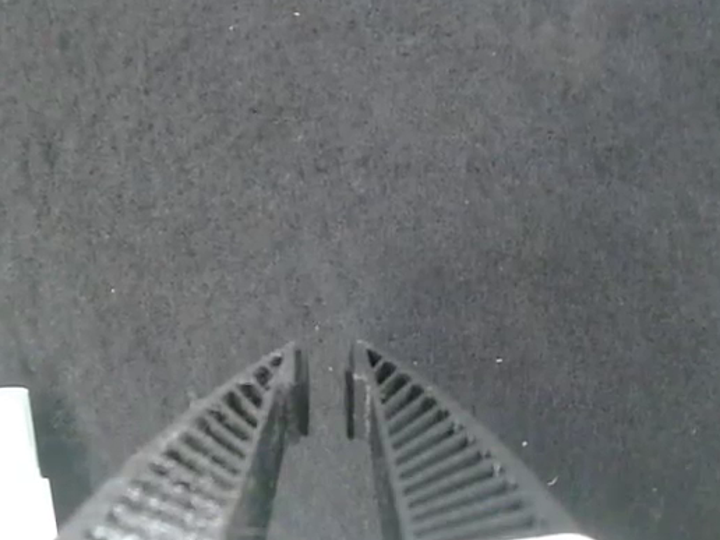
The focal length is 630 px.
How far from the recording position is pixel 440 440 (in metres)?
0.11

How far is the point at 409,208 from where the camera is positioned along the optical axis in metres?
0.19

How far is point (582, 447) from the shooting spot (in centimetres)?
17.1

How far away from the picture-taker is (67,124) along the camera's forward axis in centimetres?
19.6

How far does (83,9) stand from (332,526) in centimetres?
17.7

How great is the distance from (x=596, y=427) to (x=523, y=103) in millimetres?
96

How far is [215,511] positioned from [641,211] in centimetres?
15.0

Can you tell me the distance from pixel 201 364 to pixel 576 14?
15.5cm

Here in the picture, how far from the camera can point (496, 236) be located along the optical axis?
18.4 centimetres

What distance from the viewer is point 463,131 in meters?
0.19

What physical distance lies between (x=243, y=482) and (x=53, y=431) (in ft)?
0.35

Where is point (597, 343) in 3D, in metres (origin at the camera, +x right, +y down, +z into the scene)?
(0.066, 0.021, 0.177)

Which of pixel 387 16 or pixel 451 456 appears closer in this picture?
pixel 451 456

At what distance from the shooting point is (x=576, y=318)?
17.9cm

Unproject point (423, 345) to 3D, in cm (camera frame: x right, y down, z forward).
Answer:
(1.8, 2.1, 17.7)

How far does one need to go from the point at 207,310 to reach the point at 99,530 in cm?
10.2

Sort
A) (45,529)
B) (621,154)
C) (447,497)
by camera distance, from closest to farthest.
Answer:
1. (447,497)
2. (45,529)
3. (621,154)

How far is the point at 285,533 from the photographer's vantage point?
16.7 centimetres

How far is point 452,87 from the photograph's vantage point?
0.20 m

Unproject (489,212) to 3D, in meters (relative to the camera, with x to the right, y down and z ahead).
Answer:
(0.038, -0.017, 0.186)

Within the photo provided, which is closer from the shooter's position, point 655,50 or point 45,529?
point 45,529

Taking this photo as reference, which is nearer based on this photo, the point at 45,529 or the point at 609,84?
the point at 45,529

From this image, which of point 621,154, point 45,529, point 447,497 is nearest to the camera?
point 447,497
